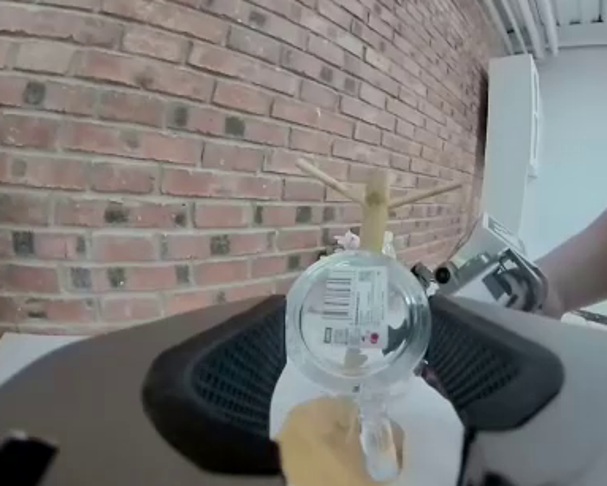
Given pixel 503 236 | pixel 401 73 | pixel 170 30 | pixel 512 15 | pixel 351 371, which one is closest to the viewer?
pixel 351 371

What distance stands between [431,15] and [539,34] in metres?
1.677

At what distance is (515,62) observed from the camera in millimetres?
738

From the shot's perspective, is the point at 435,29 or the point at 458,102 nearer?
the point at 435,29

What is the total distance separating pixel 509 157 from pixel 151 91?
1477 millimetres

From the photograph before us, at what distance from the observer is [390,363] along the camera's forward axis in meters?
0.094

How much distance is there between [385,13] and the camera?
0.504 m

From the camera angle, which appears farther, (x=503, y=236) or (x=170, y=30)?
(x=170, y=30)

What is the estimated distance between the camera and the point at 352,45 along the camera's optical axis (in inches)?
19.46

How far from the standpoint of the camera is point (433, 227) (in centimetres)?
95.9

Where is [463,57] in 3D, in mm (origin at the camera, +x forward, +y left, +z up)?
(803, -796, 937)

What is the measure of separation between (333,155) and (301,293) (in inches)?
21.11

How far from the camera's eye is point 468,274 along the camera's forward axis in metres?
0.195

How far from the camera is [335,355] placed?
98mm

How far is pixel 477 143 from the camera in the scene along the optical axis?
3.534ft

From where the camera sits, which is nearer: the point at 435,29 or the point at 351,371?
the point at 351,371

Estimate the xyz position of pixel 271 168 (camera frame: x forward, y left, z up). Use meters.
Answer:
(0.502, 0.072, 0.156)

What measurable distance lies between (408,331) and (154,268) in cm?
47.1

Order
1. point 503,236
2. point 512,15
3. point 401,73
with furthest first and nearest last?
point 512,15 > point 401,73 > point 503,236

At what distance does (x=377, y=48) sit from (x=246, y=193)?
22.77 inches

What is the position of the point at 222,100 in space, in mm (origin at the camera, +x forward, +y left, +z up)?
(405, 165, 260)

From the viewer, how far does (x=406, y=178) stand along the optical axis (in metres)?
0.765

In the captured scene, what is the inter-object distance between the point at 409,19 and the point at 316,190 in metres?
0.738
